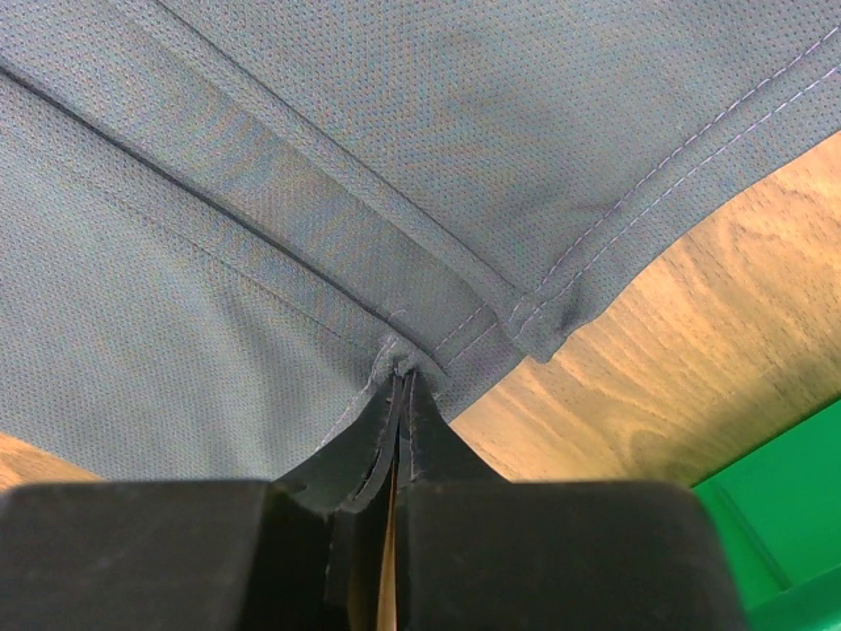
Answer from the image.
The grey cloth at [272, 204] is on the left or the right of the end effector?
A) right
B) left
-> B) left
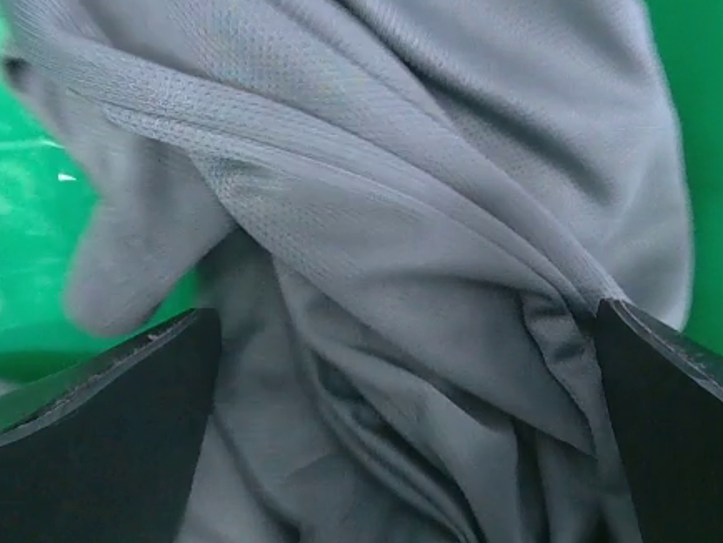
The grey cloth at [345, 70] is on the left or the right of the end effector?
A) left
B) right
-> A) left
